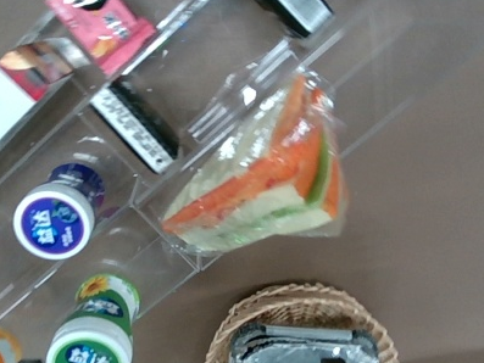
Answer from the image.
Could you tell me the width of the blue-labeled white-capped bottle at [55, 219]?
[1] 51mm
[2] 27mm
[1]
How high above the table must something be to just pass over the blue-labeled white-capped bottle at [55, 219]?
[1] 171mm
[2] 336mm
[1]
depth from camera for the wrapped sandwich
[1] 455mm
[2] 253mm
[2]
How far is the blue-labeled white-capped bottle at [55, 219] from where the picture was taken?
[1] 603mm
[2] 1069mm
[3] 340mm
[3]
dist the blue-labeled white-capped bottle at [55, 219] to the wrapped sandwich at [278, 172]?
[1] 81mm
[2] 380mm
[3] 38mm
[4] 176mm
[4]
